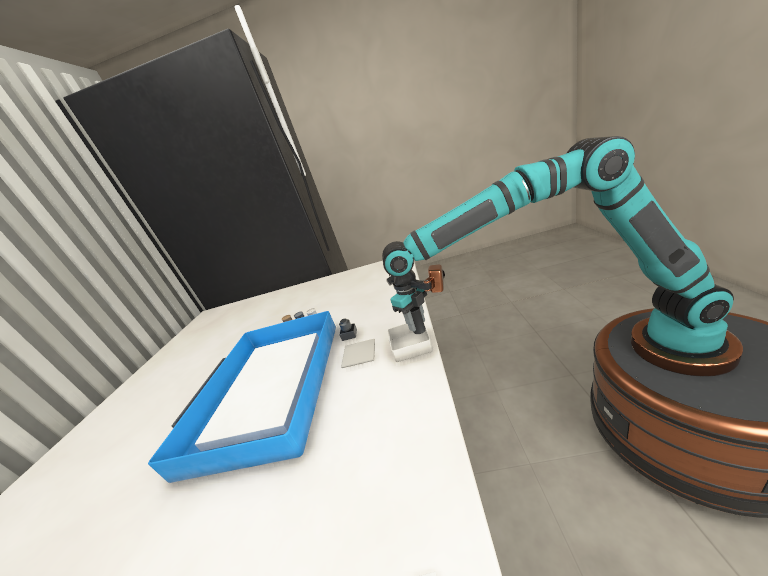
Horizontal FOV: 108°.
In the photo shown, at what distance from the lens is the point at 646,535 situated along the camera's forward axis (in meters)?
0.920

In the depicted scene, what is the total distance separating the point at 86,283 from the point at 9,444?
2.533 ft

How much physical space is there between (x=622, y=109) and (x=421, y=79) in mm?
1637

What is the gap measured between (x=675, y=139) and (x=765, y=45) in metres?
0.558

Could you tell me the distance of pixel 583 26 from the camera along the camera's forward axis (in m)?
2.335

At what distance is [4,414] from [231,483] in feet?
3.395

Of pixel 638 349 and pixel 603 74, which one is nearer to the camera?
pixel 638 349

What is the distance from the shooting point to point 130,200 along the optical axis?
67.58 inches

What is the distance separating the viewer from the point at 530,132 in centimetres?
275.2

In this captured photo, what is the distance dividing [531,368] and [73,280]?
238.0cm

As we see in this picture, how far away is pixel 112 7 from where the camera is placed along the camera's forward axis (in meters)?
1.944

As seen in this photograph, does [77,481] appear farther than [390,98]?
No

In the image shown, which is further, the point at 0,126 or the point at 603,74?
the point at 603,74

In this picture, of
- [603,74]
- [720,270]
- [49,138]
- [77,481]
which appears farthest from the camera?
[603,74]

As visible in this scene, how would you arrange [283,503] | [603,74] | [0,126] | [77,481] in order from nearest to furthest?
[283,503]
[77,481]
[0,126]
[603,74]

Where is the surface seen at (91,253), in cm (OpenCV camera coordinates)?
(-149.5, -17.6, 143.8)

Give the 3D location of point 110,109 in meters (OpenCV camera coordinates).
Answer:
(-1.469, -0.959, 1.511)

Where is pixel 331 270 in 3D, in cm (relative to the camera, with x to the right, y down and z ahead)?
(-36.7, -12.2, 196.4)

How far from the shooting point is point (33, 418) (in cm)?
115.7

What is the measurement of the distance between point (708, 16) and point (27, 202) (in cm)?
348.7

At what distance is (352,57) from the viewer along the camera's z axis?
2487 mm

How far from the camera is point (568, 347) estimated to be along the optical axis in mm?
1674

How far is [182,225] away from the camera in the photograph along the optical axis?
179.1 centimetres
